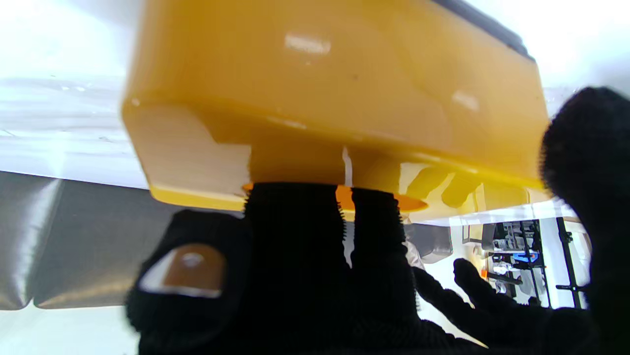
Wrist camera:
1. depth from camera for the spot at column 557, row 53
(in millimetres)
135mm
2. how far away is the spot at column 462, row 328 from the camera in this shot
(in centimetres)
22.4cm
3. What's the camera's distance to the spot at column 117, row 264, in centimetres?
41.1cm
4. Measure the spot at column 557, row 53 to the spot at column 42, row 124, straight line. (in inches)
14.6in
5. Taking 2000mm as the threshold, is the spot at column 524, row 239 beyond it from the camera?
yes
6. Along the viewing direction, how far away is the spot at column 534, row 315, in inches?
7.9in
